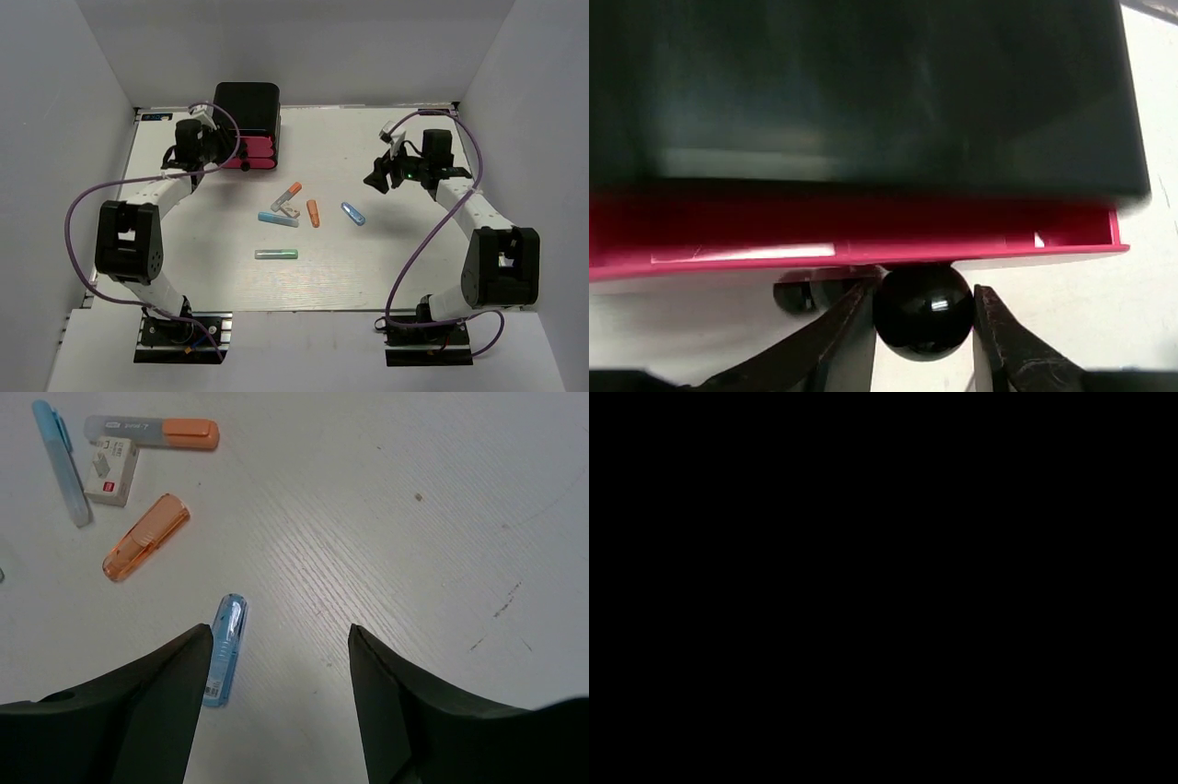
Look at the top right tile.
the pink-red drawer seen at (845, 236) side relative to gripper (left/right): Left.
